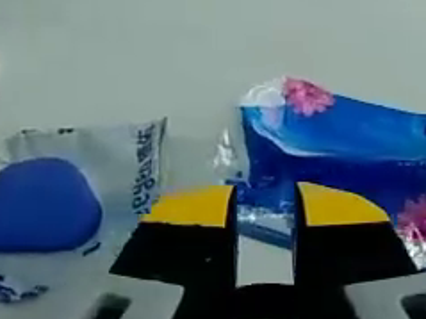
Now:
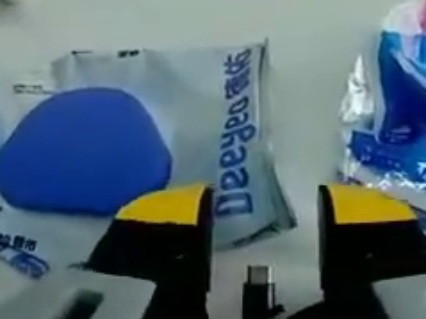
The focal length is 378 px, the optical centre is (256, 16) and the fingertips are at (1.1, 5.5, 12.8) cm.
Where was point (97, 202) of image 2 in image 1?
[50, 243]
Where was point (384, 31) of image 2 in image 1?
[242, 106]
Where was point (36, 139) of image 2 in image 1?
out of view
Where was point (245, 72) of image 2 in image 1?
[150, 141]
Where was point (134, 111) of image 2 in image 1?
[72, 173]
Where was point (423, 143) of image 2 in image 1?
[284, 185]
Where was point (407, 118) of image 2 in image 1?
[271, 168]
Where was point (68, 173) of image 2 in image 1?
[26, 222]
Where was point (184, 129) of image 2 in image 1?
[107, 185]
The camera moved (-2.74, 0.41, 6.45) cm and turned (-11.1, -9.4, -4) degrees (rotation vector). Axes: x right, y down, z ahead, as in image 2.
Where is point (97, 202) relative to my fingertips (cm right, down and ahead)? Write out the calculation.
Same point in image 1: (50, 243)
Lens distortion: too large to triangulate
Estimated depth ≈ 14.6 cm
Right of the camera ≈ -7.3 cm
Down from the camera ≈ 8.5 cm
From the fingertips = (right, down, depth) - fingertips = (-7.3, 8.5, 14.6) - (1.1, 5.5, 12.8) = (-8.4, 3.0, 1.8) cm
Between the fingers? no
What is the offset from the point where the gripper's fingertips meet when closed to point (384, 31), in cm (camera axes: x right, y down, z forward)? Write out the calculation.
Same point in image 1: (242, 106)
Lens distortion: small
With the camera's turn undone = (242, 106) rotated by (11.1, 9.4, 4) degrees = (300, 32)
Disparity in x = 300 - 384 = -84 px
Pixels from centre = 300 - 256 = 44 px
Depth = (focal length · move right - pixels from centre · move ahead) / disparity = (378 · (-2.74) - 44 · 6.45) / (-84) = (-1035.72 - 283.8) / (-84) = -1319.52 / (-84) = 15.7 cm
Right of the camera ≈ 5.5 cm
Down from the camera ≈ 0.6 cm
From the fingertips = (right, down, depth) - fingertips = (5.5, 0.6, 15.7) - (1.1, 5.5, 12.8) = (4.4, -4.9, 2.9) cm
Between the fingers? no
